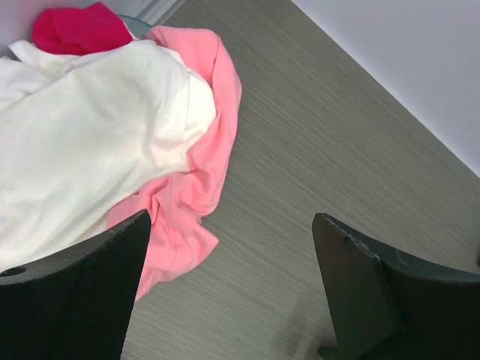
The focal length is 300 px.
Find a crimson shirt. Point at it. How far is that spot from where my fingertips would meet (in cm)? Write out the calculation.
Where the fingertips would meet: pixel (234, 217), depth ≈ 14.9 cm
Crimson shirt: pixel (76, 31), depth ≈ 33.4 cm
Ahead = object depth − fingertip depth = 33.4 − 14.9 = 18.5 cm
Right of the fingertips ≈ -18.6 cm
Down from the fingertips ≈ -19.1 cm
Total distance = √(ahead² + right² + down²) = √(18.5² + (-18.6)² + (-19.1)²) = 32.5 cm
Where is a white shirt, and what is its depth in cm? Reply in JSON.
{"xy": [91, 135], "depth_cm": 33.0}
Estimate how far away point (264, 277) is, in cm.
47.4
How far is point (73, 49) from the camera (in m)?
0.335
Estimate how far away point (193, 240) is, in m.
0.348
